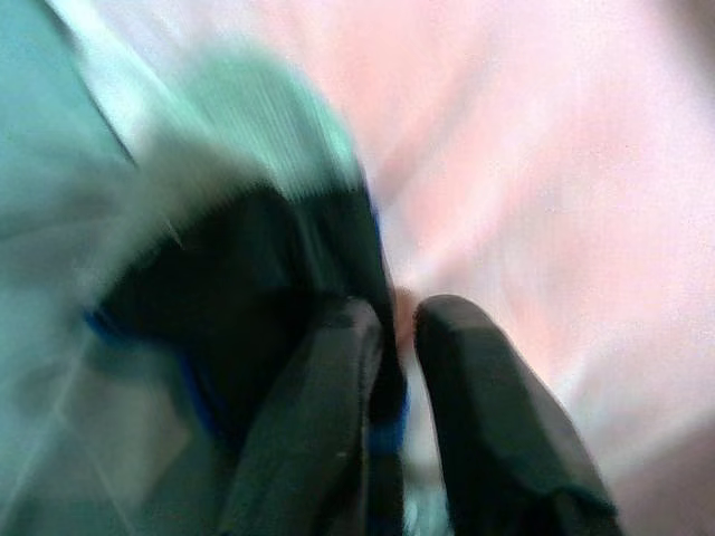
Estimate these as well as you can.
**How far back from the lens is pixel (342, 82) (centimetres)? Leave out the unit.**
10.7

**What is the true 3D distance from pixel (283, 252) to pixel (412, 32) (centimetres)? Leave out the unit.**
6.2

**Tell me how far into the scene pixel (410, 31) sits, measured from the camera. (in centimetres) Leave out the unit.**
11.0

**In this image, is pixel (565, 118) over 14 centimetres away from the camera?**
no

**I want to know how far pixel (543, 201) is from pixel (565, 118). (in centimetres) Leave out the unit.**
2.0

